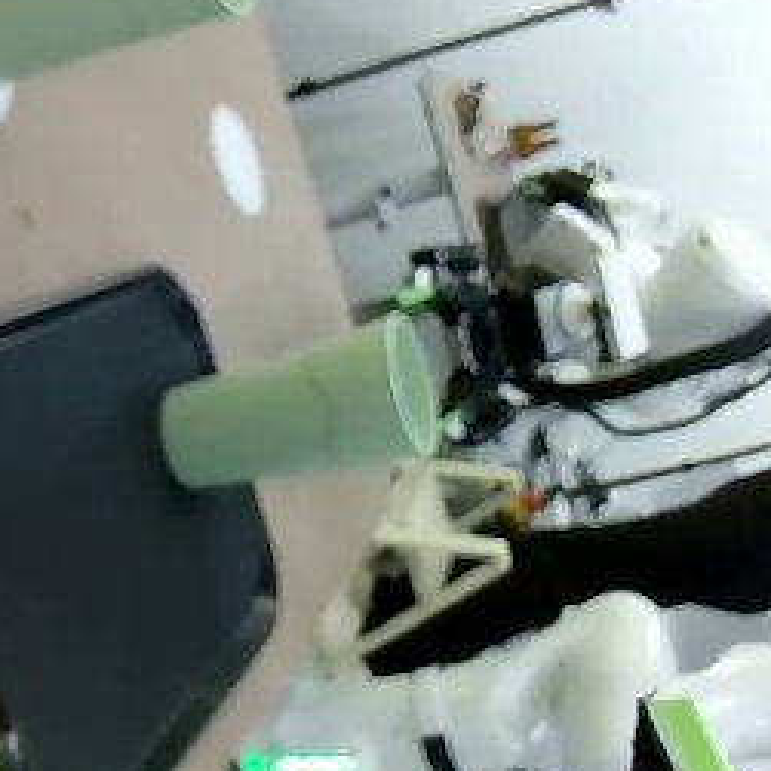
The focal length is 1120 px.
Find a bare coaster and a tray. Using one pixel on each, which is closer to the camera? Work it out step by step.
Bare coaster: at (234, 158), depth: about 96.0 cm
Tray: at (59, 511), depth: about 57.7 cm
Depths: 57.7 < 96.0
Answer: tray
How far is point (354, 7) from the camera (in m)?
2.766
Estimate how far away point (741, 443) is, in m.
2.621
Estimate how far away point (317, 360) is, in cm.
65.5
